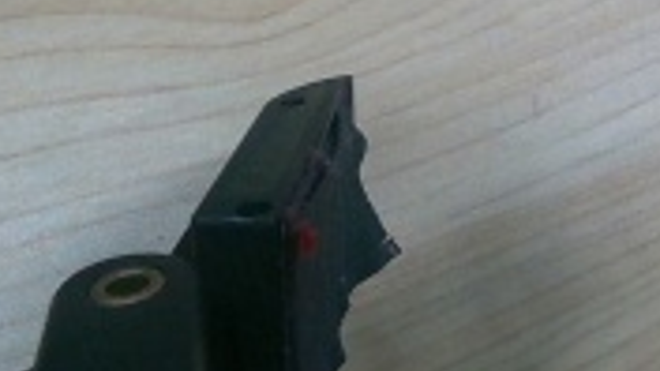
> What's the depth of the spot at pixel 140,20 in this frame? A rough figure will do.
roughly 6 in
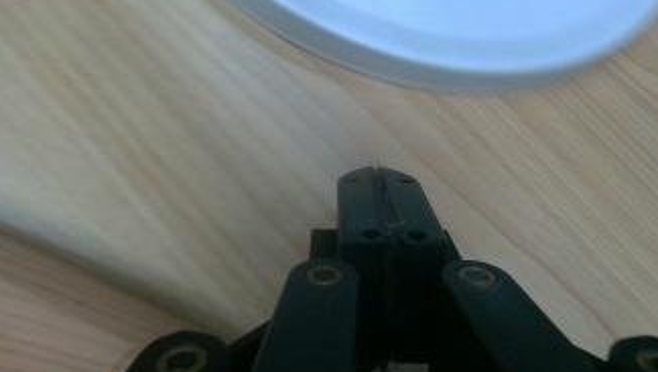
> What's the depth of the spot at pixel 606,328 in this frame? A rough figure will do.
roughly 5 in
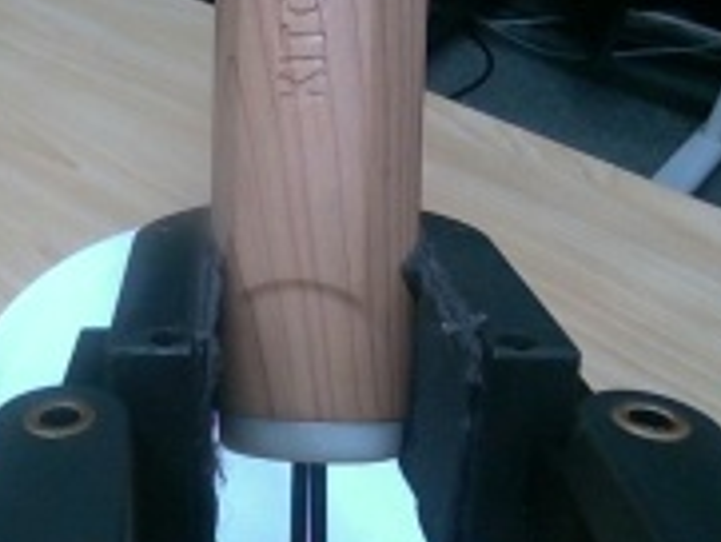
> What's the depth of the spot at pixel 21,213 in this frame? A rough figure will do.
roughly 15 in
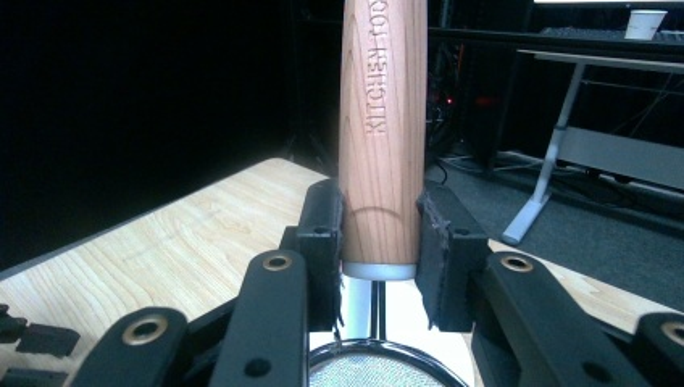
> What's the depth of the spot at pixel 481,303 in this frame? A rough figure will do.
roughly 3 in
